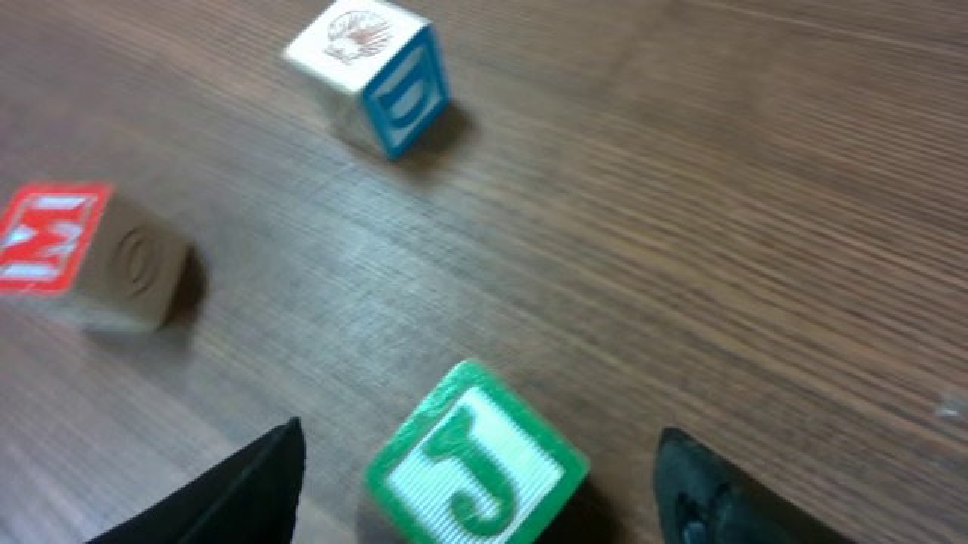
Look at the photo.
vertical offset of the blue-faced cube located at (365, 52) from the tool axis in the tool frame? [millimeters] up: 70 millimeters
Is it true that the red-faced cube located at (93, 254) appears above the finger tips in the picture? yes
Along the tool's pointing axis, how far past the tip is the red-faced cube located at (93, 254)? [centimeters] 4 centimeters
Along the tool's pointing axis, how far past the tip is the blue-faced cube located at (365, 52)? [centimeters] 7 centimeters
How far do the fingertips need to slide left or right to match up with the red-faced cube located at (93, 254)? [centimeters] left: 10 centimeters
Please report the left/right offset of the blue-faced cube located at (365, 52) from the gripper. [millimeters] left: 31 millimeters
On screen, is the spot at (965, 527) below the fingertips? yes
